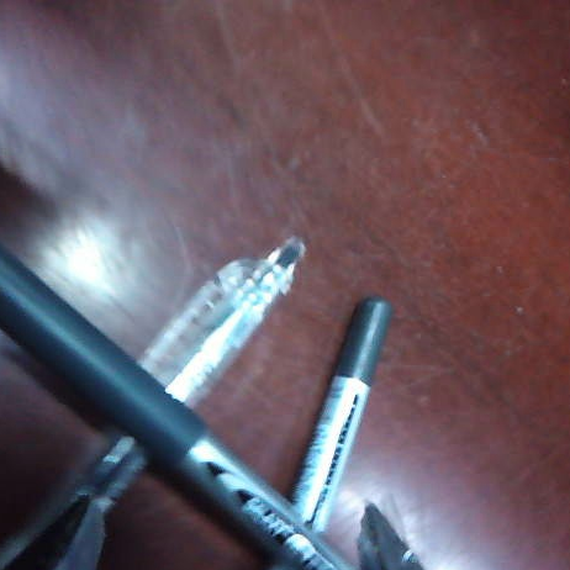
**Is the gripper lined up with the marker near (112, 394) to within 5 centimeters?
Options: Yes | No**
Yes

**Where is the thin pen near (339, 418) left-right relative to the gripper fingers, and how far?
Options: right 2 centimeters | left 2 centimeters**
right 2 centimeters

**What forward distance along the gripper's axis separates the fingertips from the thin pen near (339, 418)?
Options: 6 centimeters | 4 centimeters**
4 centimeters

